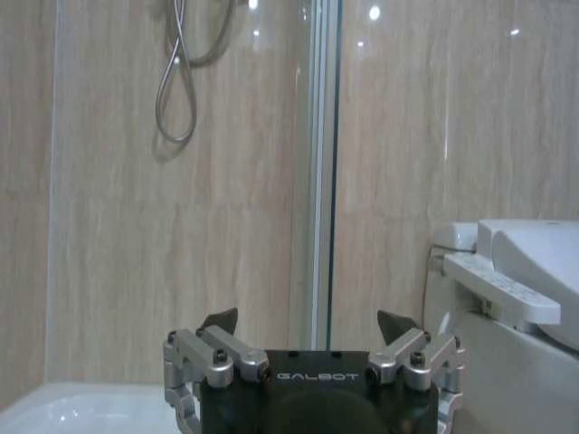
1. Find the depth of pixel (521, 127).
39.8 inches
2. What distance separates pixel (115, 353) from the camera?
35.6 inches
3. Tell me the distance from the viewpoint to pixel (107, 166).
35.9 inches
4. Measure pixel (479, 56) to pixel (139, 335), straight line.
51.7 inches
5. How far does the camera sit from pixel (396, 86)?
38.9 inches
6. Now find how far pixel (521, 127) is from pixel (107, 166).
54.1 inches
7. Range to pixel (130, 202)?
36.1 inches
